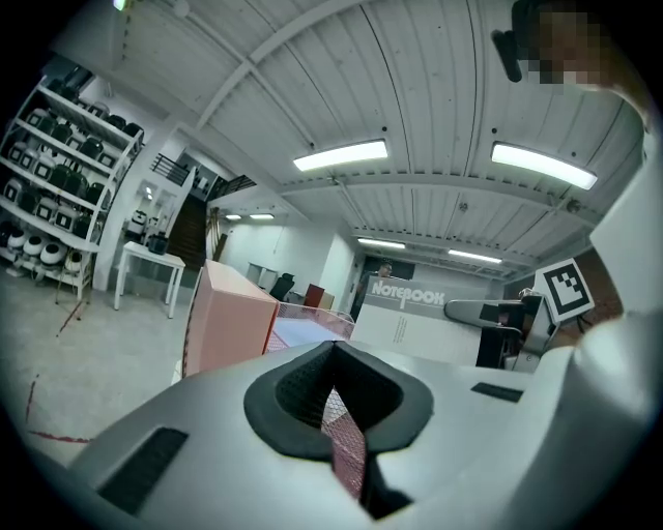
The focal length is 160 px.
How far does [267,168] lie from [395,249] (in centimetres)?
390.9

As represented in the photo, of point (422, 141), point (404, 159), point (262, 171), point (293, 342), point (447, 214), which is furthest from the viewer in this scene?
point (262, 171)

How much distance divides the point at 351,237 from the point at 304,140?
294.2 cm

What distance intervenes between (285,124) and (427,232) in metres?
3.400

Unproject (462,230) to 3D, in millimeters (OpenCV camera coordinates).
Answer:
(2621, -688, 2587)

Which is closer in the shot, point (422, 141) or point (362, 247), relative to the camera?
point (422, 141)

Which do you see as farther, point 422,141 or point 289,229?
point 289,229

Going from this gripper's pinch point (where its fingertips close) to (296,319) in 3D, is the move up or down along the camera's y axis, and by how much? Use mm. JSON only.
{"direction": "down", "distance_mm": 85}

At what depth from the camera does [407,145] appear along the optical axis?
1.458 metres

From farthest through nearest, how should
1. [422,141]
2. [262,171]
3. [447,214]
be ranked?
[262,171], [447,214], [422,141]

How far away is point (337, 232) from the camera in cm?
376.6

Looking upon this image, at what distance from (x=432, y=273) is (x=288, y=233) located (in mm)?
4457

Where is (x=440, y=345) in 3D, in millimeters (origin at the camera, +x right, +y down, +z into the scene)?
(146, 110, 173)

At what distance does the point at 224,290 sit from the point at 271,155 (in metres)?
3.030

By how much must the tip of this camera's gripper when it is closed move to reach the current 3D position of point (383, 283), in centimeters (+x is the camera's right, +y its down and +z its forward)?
(8.5, -1.9, 16.5)

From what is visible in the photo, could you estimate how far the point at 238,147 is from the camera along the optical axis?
215.4 cm

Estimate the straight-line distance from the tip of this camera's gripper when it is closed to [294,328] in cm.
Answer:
22.2

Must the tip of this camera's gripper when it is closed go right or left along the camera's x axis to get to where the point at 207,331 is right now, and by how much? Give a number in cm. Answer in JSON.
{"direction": "left", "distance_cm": 10.6}

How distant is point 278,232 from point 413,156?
3.884 meters

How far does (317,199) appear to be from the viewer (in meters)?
3.363

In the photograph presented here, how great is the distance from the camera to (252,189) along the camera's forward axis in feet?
12.212

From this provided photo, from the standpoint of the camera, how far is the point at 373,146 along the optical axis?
4.139 feet

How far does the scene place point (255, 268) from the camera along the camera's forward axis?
4007 mm

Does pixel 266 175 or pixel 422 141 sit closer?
pixel 422 141

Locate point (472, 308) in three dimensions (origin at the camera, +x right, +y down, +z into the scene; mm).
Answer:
(174, 56, 152)

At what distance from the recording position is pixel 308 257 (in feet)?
12.467

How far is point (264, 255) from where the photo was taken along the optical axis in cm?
440.1
